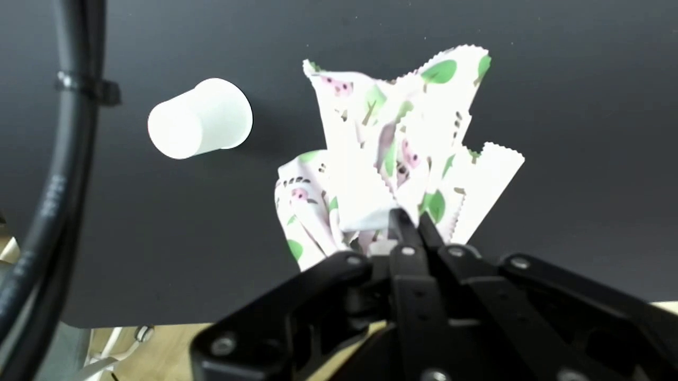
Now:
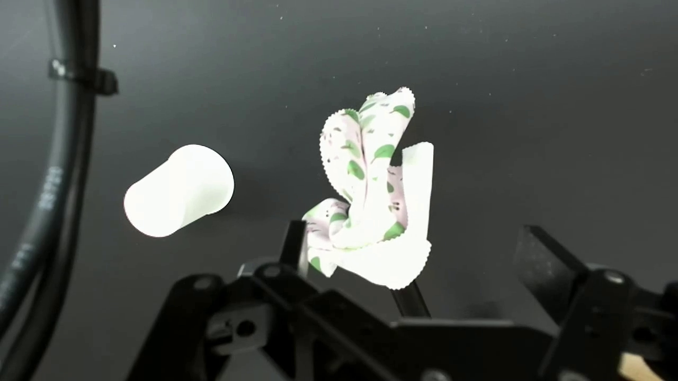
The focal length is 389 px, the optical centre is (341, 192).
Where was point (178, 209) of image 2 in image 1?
[197, 133]
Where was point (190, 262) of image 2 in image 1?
[208, 195]
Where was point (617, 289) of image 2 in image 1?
on the gripper
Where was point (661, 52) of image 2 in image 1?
out of view
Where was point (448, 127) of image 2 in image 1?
hidden
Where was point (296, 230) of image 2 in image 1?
on the gripper
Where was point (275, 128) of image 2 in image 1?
[296, 67]
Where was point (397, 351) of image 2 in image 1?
on the gripper
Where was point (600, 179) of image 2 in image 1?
[620, 141]
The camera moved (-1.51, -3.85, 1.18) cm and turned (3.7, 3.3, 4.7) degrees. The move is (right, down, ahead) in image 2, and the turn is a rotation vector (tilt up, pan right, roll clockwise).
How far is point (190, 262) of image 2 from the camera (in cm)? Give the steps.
Same point in image 1: (208, 195)
Lens distortion: small
Corrected for the turn = (208, 195) rotated by (-3.7, -3.3, -4.7) degrees = (184, 233)
Shift in y = 233 - 262 = -29 px
Pixels from centre = 233 - 192 = 41 px
Depth = (focal length · move down - pixels from centre · move ahead) / shift = (389 · (-3.85) - 41 · 1.18) / (-29) = (-1497.65 - 48.38) / (-29) = -1546.03 / (-29) = 53.3 cm
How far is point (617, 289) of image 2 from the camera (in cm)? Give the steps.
Same point in image 1: it moves with the camera, so can't triangulate
Estimated depth ≈ 11.0 cm
